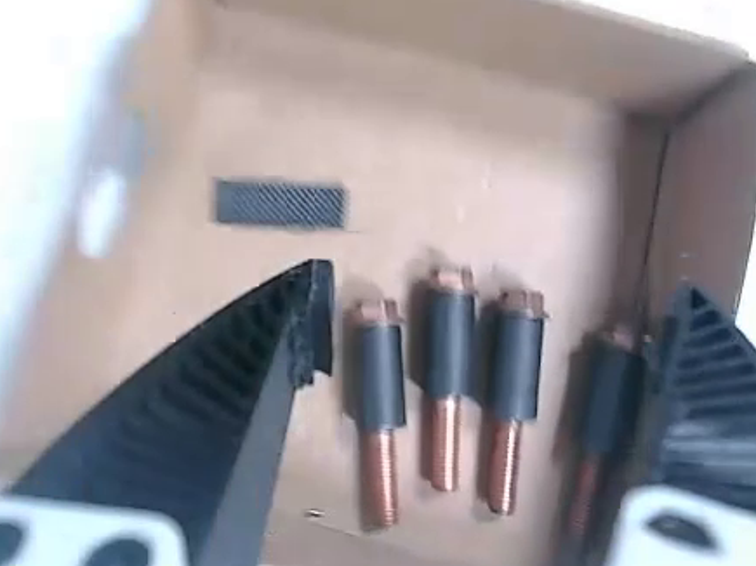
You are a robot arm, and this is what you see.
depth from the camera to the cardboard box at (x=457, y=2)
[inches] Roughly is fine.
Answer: 11 in
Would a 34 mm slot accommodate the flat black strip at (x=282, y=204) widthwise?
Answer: Yes
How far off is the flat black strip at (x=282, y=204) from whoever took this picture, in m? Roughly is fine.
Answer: 0.30 m
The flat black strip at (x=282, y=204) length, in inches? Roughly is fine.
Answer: 2 in
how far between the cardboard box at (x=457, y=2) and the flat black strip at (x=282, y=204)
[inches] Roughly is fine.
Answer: 4 in
